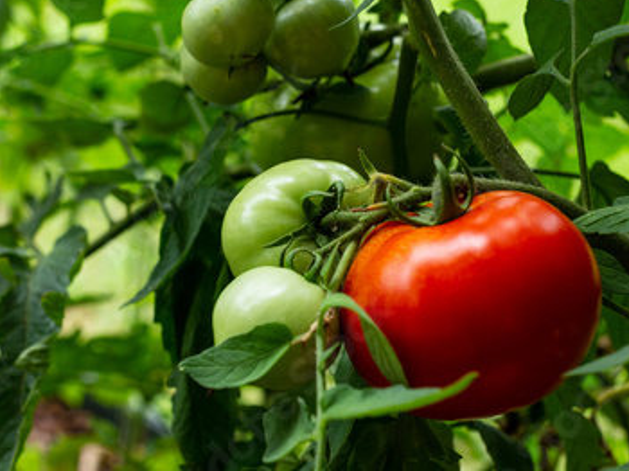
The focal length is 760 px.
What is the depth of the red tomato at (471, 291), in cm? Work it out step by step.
Opposite edges: (342, 291), (601, 291)
Real size ~ 8.7 cm
Apparent size = 601 - 342 = 259 px
Distance = focal length * real size / apparent size = 760 * 8.7 / 259 = 25.5 cm
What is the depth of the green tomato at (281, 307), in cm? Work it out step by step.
Opposite edges: (268, 265), (268, 389)
Real size ~ 4.4 cm
Apparent size = 389 - 265 = 124 px
Distance = focal length * real size / apparent size = 760 * 4.4 / 124 = 27.0 cm
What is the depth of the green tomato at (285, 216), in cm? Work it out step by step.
Opposite edges: (226, 262), (353, 169)
Real size ~ 6.7 cm
Apparent size = sqrt((353 - 226)**2 + (262 - 169)**2) = 157 px
Distance = focal length * real size / apparent size = 760 * 6.7 / 157 = 32.4 cm
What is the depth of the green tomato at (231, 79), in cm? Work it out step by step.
Opposite edges: (180, 66), (265, 78)
Real size ~ 4.5 cm
Apparent size = sqrt((265 - 180)**2 + (78 - 66)**2) = 86 px
Distance = focal length * real size / apparent size = 760 * 4.5 / 86 = 39.8 cm
